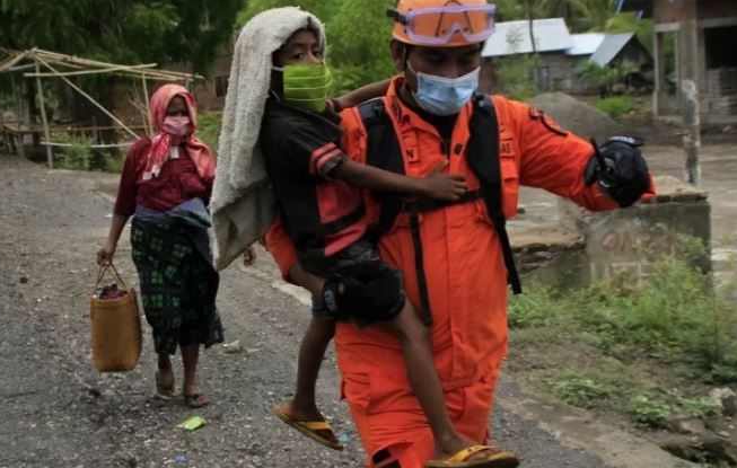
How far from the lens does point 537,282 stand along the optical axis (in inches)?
325

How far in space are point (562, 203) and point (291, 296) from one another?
2514mm

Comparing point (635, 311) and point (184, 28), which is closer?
point (635, 311)

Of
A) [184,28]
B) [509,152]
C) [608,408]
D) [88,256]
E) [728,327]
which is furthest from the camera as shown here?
[184,28]

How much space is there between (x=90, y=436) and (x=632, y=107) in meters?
31.1

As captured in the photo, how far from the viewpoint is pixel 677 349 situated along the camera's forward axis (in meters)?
6.94

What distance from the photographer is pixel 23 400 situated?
548cm

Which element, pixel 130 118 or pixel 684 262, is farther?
pixel 130 118

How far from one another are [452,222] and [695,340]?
4.68m

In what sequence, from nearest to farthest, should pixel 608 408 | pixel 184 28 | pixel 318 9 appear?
pixel 608 408 < pixel 318 9 < pixel 184 28

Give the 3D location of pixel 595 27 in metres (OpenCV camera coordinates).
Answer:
(12.80, -11.66, 57.35)

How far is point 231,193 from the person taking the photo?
2698mm

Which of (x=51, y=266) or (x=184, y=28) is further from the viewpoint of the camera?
(x=184, y=28)

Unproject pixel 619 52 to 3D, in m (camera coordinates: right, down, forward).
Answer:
(10.51, -7.63, 42.65)

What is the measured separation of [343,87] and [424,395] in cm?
1473

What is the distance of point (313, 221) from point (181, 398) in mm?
3307

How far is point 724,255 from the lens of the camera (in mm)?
11585

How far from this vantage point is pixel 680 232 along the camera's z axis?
27.7 ft

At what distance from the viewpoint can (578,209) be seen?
28.1ft

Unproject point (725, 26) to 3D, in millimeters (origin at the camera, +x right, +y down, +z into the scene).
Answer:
(9855, -5738, 28064)

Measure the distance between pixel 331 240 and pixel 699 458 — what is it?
3.54 metres

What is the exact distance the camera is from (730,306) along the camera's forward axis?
713 centimetres

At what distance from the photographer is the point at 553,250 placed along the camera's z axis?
8.35 meters
